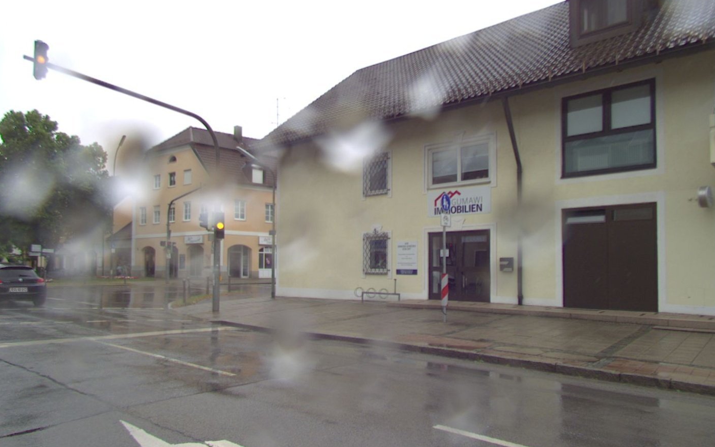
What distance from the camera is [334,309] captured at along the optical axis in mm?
16222

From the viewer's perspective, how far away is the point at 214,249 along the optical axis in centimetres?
4092

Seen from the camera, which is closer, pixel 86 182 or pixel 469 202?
pixel 469 202

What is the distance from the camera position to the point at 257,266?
43.4 m

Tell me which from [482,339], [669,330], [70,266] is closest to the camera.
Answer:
[482,339]

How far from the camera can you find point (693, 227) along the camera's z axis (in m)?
12.0

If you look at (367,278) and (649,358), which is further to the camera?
(367,278)

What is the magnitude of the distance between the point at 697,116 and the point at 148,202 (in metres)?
44.1

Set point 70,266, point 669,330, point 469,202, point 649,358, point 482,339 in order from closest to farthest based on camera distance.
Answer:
point 482,339
point 669,330
point 649,358
point 469,202
point 70,266

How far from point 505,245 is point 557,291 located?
1.90m

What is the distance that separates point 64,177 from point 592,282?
38613 millimetres

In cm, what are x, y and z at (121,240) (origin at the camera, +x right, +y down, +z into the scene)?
(-2363, 160, 4996)

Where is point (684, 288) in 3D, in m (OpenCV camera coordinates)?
(7.48, 1.46, 11.99)

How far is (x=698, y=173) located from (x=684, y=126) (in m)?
1.14

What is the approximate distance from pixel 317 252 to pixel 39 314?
9.54 meters

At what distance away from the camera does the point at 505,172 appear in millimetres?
15030

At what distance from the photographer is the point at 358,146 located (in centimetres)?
1875

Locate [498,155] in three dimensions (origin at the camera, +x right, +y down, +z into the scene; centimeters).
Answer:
(408, -190, 1520)

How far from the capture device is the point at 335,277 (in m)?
19.1

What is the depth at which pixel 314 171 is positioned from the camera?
20122mm

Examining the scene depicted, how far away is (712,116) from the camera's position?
1191 centimetres

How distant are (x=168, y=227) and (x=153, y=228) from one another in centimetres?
1017

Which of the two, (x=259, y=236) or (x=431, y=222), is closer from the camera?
(x=431, y=222)
